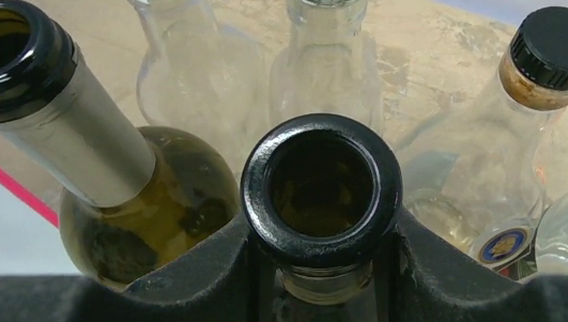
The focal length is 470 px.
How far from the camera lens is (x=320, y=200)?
0.391 ft

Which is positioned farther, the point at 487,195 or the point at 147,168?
the point at 487,195

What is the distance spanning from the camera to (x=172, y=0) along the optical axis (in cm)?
16.7

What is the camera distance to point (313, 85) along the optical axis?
0.19 m

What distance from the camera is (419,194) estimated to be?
9.10 inches

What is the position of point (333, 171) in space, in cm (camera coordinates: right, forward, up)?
(1.2, 10.8, -0.2)

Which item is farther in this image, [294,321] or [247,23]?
[247,23]

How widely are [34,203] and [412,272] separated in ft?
0.90

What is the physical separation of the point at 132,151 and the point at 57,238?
186 millimetres

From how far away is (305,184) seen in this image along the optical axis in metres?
0.11

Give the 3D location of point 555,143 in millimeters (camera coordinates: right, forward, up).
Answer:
(245, 395, 15)

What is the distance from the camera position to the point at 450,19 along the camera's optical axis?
0.46m

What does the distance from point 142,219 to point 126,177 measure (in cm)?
2.5

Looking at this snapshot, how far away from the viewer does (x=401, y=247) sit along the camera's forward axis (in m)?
0.09

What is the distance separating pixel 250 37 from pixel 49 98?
1.227ft

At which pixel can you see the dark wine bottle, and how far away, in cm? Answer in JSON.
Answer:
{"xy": [322, 128], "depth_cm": 9.8}

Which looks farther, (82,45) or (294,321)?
(82,45)

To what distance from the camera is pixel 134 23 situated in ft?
1.61
